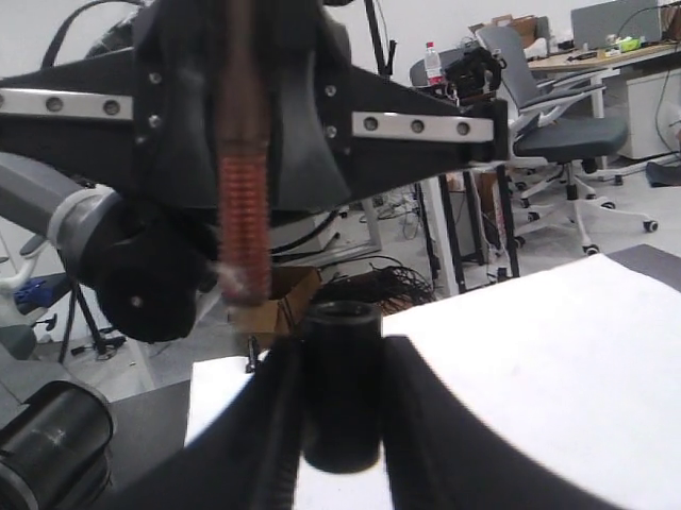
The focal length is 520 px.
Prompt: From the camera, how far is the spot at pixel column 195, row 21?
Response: roughly 12.0 cm

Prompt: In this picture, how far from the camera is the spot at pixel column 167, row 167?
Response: roughly 13.3 cm

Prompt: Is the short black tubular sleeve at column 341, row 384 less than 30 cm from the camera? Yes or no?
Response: yes

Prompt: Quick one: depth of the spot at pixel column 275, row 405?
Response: roughly 8.6 cm

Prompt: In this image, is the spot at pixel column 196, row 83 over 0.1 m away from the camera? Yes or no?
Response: yes

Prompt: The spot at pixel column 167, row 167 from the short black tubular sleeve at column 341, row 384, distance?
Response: roughly 7.1 cm

